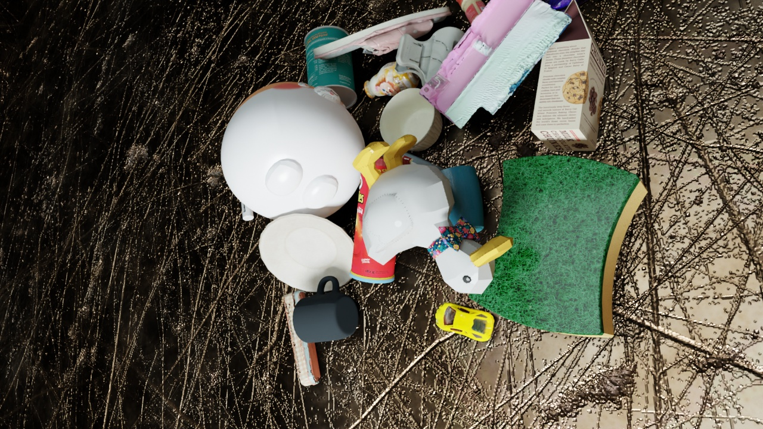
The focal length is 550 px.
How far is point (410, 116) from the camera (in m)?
0.97
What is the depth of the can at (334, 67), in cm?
113.9
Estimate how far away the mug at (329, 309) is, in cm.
101.3
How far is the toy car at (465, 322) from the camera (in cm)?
88.3
